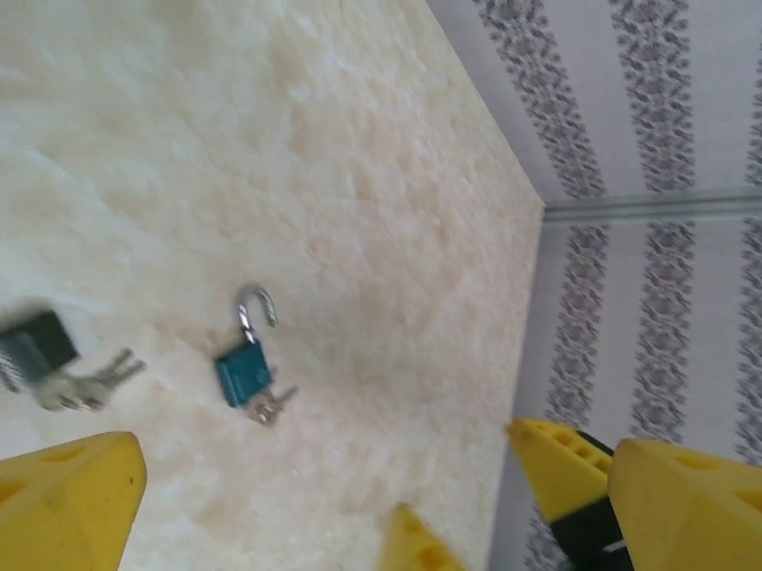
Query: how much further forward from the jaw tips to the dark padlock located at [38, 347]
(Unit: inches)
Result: 4.7 inches from the fingertips.
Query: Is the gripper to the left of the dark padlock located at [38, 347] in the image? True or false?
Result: false
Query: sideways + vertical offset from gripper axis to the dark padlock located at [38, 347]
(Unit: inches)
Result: Move the gripper 6.5 inches to the left and 2.1 inches down.
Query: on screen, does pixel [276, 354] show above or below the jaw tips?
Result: Pixel [276, 354] appears above the jaw tips in the image.
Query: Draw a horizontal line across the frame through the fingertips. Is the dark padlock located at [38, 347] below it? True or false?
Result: False.
